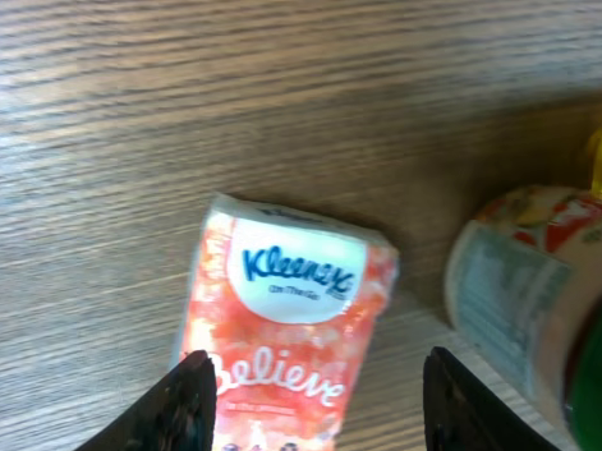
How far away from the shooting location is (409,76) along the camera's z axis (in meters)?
0.127

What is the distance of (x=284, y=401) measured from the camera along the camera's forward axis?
13.1cm

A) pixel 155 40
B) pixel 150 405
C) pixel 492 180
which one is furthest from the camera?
pixel 492 180

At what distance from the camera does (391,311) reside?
148mm

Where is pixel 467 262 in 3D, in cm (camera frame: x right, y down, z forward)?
(5.3, 1.2, 12.9)

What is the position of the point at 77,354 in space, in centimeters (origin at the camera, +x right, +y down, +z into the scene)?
(-7.1, 4.1, 13.4)

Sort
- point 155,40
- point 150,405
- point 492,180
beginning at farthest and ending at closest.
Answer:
1. point 492,180
2. point 155,40
3. point 150,405

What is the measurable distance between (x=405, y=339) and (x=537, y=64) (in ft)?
0.347

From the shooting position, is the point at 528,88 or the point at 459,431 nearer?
the point at 459,431

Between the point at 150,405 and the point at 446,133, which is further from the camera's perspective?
the point at 446,133

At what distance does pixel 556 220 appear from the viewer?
0.108 metres

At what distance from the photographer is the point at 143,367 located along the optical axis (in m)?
0.139

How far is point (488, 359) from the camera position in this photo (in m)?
0.122

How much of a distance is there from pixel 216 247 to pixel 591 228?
9.7cm

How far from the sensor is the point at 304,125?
126mm

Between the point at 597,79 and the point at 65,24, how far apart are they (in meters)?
0.167

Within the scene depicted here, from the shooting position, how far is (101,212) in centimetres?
12.4

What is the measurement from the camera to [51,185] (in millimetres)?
120

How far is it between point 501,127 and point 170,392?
127 mm

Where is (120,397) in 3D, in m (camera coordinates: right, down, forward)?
(-0.060, 0.057, 0.141)

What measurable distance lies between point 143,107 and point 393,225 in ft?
0.278

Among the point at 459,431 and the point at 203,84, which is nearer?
the point at 459,431

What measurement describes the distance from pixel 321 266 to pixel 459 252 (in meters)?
0.049
